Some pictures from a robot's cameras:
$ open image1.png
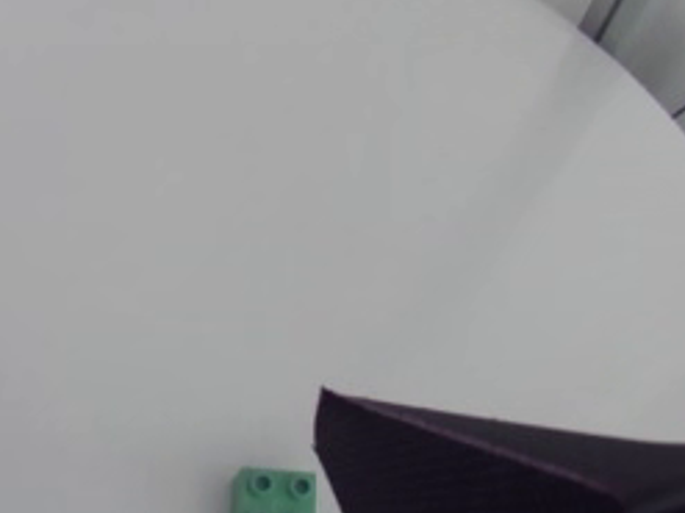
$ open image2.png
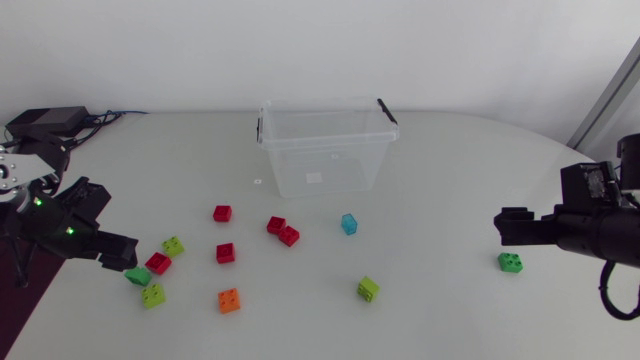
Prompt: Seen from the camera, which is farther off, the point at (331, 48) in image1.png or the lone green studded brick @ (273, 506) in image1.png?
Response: the point at (331, 48) in image1.png

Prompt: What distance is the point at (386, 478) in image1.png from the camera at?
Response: 8.7 cm

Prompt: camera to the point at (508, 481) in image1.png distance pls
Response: 6.4 cm

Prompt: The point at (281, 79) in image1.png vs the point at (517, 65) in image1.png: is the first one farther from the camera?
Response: no

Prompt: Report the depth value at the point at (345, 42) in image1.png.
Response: 46.0 cm

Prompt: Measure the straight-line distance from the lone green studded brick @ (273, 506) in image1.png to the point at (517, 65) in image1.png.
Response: 43.1 cm

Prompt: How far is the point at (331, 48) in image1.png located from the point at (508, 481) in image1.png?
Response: 42.4 cm

